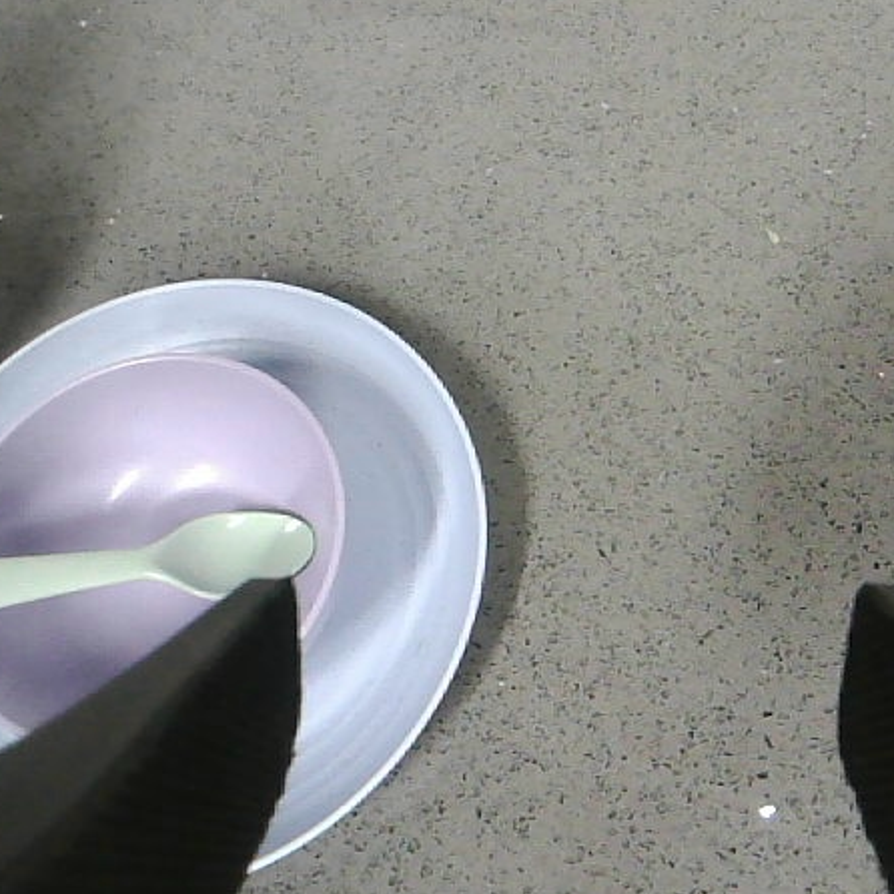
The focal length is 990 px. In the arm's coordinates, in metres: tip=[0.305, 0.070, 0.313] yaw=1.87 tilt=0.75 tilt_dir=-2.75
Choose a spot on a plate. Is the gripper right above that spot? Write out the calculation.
Plate: at (385, 646)
Where the gripper would land: (626, 748)
Offset right in the picture ≈ -0.087 m
Offset up in the picture ≈ 0.034 m
Picture right, in the arm's axes = (cos(yaw), sin(yaw)) = (cos(1.87), sin(1.87)) = (-0.295, 0.956)
Picture up, in the arm's axes = (-sin(yaw), cos(yaw)) = (-0.956, -0.295)
Move = offset right × picture right + offset up × picture up = -0.087 × (-0.295, 0.956) + 0.034 × (-0.956, -0.295) = (-0.007, -0.093) m
Goal = tip + move = (0.305, 0.070) + (-0.007, -0.093) = (0.298, -0.023) m
Distance to move = √((-0.007)² + (-0.093)²) = 0.093 m
Lined up (within 0.02 m)? 0.093 ≥ 0.02, so no
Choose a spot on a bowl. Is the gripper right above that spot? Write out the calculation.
Bowl: at (149, 445)
Where the gripper would land: (626, 748)
Offset right in the picture ≈ -0.181 m
Offset up in the picture ≈ 0.108 m
Picture right, in the arm's axes = (cos(yaw), sin(yaw)) = (cos(1.87), sin(1.87)) = (-0.295, 0.956)
Picture up, in the arm's axes = (-sin(yaw), cos(yaw)) = (-0.956, -0.295)
Move = offset right × picture right + offset up × picture up = -0.181 × (-0.295, 0.956) + 0.108 × (-0.956, -0.295) = (-0.050, -0.205) m
Goal = tip + move = (0.305, 0.070) + (-0.050, -0.205) = (0.255, -0.135) m
Distance to move = √((-0.050)² + (-0.205)²) = 0.211 m
Lined up (within 0.02 m)? 0.211 ≥ 0.02, so no
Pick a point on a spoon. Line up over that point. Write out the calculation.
Spoon: at (215, 552)
Where the gripper would land: (626, 748)
Offset right in the picture ≈ -0.148 m
Offset up in the picture ≈ 0.066 m
Picture right, in the arm's axes = (cos(yaw), sin(yaw)) = (cos(1.87), sin(1.87)) = (-0.295, 0.956)
Picture up, in the arm's axes = (-sin(yaw), cos(yaw)) = (-0.956, -0.295)
Move = offset right × picture right + offset up × picture up = -0.148 × (-0.295, 0.956) + 0.066 × (-0.956, -0.295) = (-0.019, -0.161) m
Goal = tip + move = (0.305, 0.070) + (-0.019, -0.161) = (0.286, -0.091) m
Distance to move = √((-0.019)² + (-0.161)²) = 0.162 m
Lined up already (within 0.02 m)? 0.162 ≥ 0.02, so no
